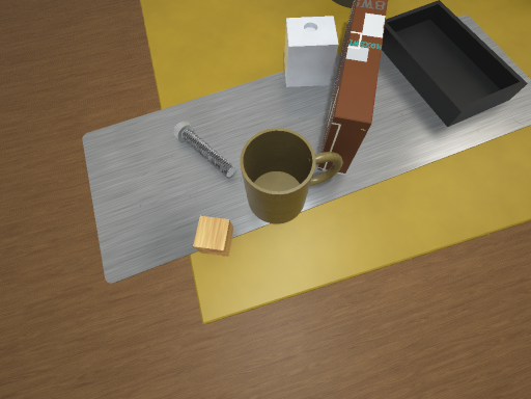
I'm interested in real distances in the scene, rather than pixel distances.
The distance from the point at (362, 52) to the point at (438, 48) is 22.1 cm.
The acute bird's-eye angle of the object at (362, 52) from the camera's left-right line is 76 degrees.
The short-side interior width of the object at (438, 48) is 9.2 cm.
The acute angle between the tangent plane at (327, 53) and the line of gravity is 0 degrees.
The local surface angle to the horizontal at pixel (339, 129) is 90 degrees.
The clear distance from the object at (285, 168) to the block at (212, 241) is 3.0 cm.
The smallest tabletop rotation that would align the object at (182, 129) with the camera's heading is 44 degrees.
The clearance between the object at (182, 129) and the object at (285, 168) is 2.4 cm.
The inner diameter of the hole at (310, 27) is 1.8 cm.
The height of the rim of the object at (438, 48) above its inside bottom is 2.4 cm.
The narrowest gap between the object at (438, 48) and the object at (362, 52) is 1.0 cm.
